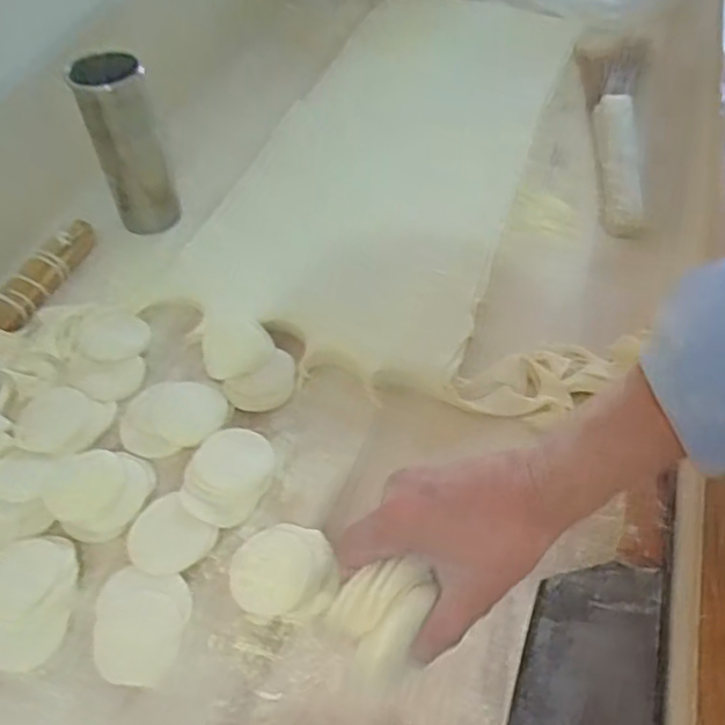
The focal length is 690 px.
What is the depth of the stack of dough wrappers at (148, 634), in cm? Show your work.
Edges: (132, 566), (132, 686)
True size across the view ≈ 8.0 cm
Size in the image = 686 − 566 = 120 px
Distance from the camera = focal length × true size ÷ size in the image = 690 × 8.0 ÷ 120 = 46.0 cm
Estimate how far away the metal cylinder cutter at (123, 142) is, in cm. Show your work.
Edges: (95, 52), (165, 231)
True size across the view ≈ 18.7 cm
Size in the image = √((165 − 95)² + (231 − 52)²) = 192 px
Distance from the camera = focal length × true size ÷ size in the image = 690 × 18.7 ÷ 192 = 67.2 cm
